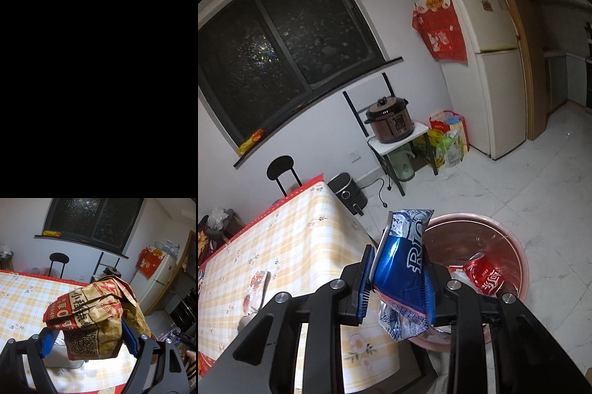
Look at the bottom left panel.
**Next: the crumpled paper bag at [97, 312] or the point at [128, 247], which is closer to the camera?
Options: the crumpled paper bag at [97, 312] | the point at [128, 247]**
the crumpled paper bag at [97, 312]

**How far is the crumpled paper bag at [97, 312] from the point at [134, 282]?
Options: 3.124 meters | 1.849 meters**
1.849 meters

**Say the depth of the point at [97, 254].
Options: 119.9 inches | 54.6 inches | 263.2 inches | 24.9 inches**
54.6 inches

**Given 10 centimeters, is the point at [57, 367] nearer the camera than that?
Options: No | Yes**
No

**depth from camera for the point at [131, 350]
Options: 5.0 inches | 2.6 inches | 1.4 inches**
2.6 inches

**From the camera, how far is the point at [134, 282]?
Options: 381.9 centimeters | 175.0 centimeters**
175.0 centimeters

